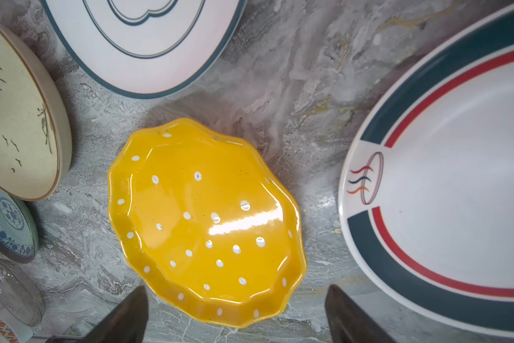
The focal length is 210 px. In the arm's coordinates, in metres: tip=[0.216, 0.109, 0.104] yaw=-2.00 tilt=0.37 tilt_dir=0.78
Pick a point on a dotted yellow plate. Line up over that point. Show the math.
Dotted yellow plate: pixel (207, 223)
Spot straight below the gripper: (268, 210)
Gap right in the image: about -0.058 m
Gap up in the image: about -0.023 m
Image right, in the arm's axes = (cos(yaw), sin(yaw)) = (cos(-2.00), sin(-2.00)) = (-0.416, -0.909)
Image up, in the arm's axes = (-sin(yaw), cos(yaw)) = (0.909, -0.416)
Move = gap right * image right + gap up * image up = -0.058 * (-0.416, -0.909) + (-0.023) * (0.909, -0.416) = (0.003, 0.062) m
New position = tip + move = (0.216, 0.109) + (0.003, 0.062) = (0.219, 0.171) m
Length of the move = sqrt(0.003^2 + 0.062^2) = 0.062 m
Lined up to begin with (within 0.02 m)? 0.062 >= 0.02, so no
